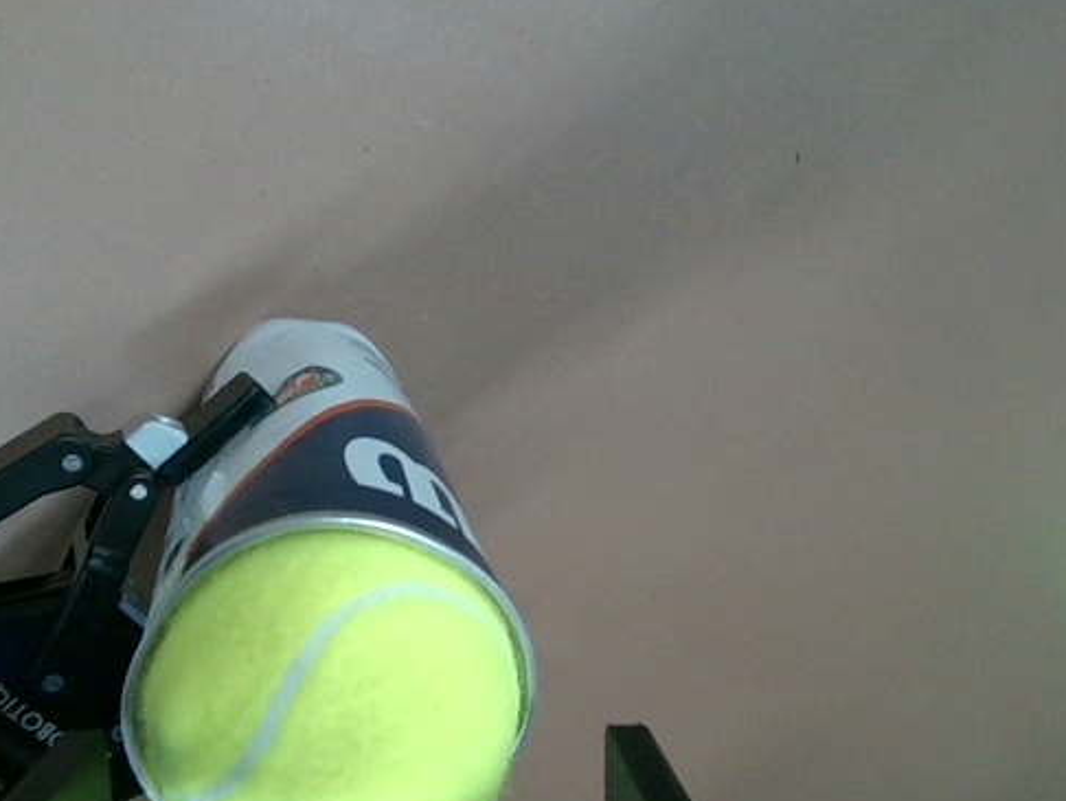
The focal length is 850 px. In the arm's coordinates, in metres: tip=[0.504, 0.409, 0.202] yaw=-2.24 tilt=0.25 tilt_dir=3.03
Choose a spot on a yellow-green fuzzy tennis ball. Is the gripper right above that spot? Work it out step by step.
Yellow-green fuzzy tennis ball: pixel (330, 720)
Spot straight below the gripper: (359, 742)
Error right in the picture ~ -0.006 m
Error up in the picture ~ 0.021 m
Picture right, in the arm's axes = (cos(yaw), sin(yaw)) = (cos(-2.24), sin(-2.24)) = (-0.620, -0.784)
Picture up, in the arm's axes = (-sin(yaw), cos(yaw)) = (0.784, -0.620)
Move = error right * picture right + error up * picture up = -0.006 * (-0.620, -0.784) + 0.021 * (0.784, -0.620) = (0.020, -0.008) m
Target = tip + move = (0.504, 0.409) + (0.020, -0.008) = (0.524, 0.401) m
Length of the move = sqrt(0.020**2 + (-0.008)**2) = 0.022 m
Lined up (within 0.02 m)? 0.022 >= 0.02, so no
